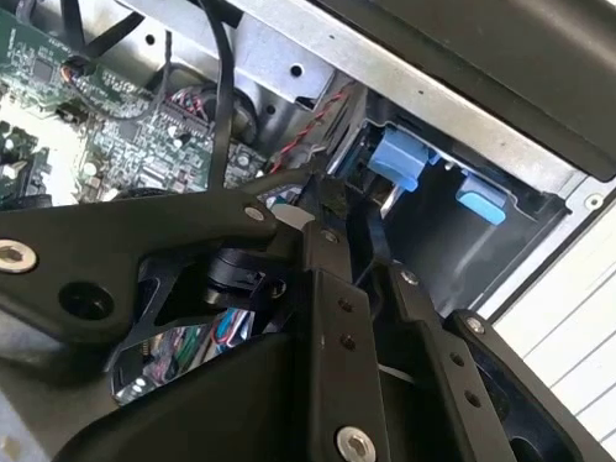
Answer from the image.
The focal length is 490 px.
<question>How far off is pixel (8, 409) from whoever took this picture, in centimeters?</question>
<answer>Approximately 6.2 centimeters.</answer>
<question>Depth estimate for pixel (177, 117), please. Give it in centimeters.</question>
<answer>Approximately 29.6 centimeters.</answer>
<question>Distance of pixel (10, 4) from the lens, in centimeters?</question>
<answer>Approximately 28.8 centimeters.</answer>
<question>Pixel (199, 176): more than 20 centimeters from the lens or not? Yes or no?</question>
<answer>Yes.</answer>
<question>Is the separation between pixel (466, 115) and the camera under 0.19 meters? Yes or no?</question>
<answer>Yes.</answer>
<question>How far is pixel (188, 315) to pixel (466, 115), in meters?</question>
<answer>Approximately 0.090 meters.</answer>
